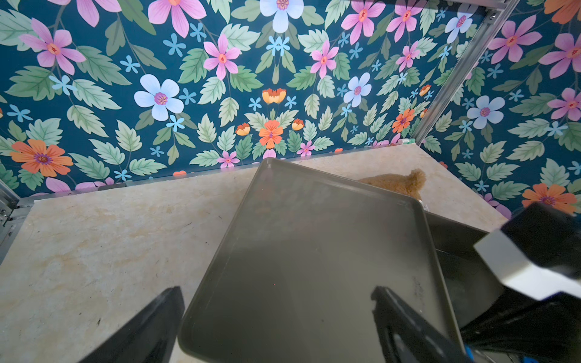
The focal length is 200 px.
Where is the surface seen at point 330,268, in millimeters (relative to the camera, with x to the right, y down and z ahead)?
(42, 68, 173)

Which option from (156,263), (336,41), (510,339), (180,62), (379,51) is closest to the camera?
(510,339)

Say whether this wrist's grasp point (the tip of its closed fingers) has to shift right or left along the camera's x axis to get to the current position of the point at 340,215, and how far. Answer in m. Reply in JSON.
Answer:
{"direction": "right", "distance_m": 0.062}

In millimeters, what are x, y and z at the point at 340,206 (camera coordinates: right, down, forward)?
(65, 25, 221)

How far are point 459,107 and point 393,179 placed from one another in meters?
0.502

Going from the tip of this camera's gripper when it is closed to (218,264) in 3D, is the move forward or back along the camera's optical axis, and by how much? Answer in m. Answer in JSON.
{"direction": "forward", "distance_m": 0.067}

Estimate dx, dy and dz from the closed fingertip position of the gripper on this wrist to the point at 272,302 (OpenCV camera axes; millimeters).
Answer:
(-7, 32, 53)

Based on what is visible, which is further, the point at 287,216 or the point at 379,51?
the point at 379,51

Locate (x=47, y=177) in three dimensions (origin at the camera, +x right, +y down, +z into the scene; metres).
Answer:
(-0.512, -0.011, 0.443)

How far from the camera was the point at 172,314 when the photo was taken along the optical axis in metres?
0.087

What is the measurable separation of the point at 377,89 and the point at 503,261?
0.592 meters

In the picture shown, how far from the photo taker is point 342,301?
0.156 metres

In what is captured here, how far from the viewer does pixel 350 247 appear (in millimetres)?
189

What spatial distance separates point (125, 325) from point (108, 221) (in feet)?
1.521

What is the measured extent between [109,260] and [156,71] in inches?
13.47

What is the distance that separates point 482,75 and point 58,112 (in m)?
1.050

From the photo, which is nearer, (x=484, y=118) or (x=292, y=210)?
(x=292, y=210)

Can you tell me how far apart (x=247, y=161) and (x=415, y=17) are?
547mm

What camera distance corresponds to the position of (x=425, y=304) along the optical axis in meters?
0.160

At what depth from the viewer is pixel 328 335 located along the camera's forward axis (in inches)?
5.49

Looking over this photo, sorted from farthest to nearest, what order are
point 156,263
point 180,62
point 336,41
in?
point 336,41 → point 180,62 → point 156,263

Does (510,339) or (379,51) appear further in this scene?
(379,51)

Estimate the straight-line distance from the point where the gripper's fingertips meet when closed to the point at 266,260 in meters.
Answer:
0.077

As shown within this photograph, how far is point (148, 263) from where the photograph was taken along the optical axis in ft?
1.213

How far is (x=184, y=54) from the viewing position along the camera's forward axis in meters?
0.391

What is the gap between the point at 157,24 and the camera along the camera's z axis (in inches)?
13.74

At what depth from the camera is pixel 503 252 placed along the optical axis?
0.383 ft
